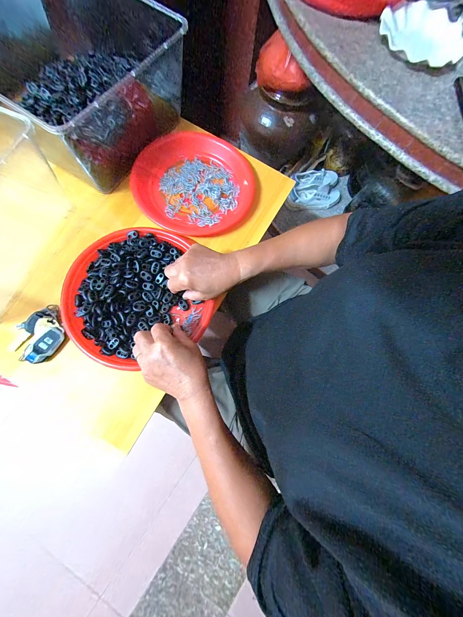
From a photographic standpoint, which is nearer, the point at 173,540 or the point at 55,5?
the point at 55,5

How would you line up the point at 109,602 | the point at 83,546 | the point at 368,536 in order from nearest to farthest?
the point at 368,536 < the point at 109,602 < the point at 83,546

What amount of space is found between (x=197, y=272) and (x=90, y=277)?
0.635ft

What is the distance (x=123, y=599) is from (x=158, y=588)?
0.11 m

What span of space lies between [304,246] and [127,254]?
0.963 feet

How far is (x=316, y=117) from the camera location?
772mm

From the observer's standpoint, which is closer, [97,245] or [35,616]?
[97,245]

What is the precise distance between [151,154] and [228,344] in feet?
1.36

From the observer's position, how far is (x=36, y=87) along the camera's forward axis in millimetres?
415

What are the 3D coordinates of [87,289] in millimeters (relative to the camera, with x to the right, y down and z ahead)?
(-234, -31, 361)

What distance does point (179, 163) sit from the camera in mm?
458

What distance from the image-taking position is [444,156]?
43.7 cm

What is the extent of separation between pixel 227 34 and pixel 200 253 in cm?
87.3

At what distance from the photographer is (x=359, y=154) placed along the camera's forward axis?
0.91 m

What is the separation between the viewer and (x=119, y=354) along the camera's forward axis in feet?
1.15

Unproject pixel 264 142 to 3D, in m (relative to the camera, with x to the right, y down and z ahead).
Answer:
(0.134, -0.669, 0.896)

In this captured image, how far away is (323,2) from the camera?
466 millimetres

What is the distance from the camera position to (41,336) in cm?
34.8

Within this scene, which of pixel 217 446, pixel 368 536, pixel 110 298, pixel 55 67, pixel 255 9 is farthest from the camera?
pixel 255 9

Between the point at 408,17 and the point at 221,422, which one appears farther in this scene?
the point at 408,17

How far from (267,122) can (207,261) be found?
0.77 meters

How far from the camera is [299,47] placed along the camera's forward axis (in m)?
0.51

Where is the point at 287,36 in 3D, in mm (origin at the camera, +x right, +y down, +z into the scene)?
(133, -643, 525)
